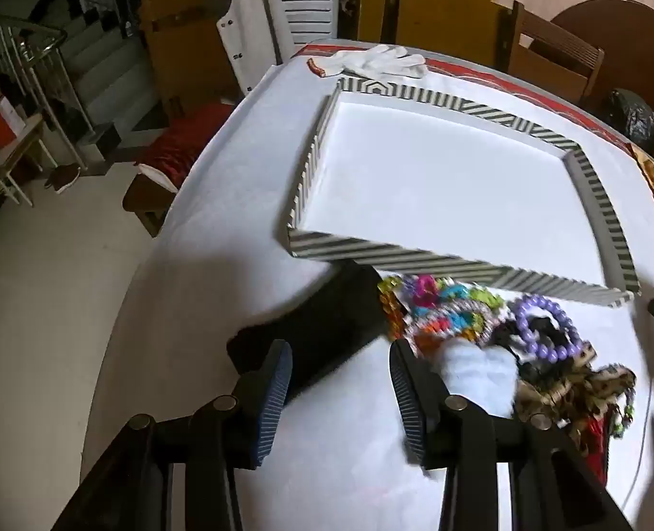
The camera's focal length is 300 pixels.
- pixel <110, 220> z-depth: 1214mm
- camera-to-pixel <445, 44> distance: 698mm
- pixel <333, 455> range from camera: 152mm
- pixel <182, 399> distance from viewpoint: 167mm
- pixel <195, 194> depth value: 255mm
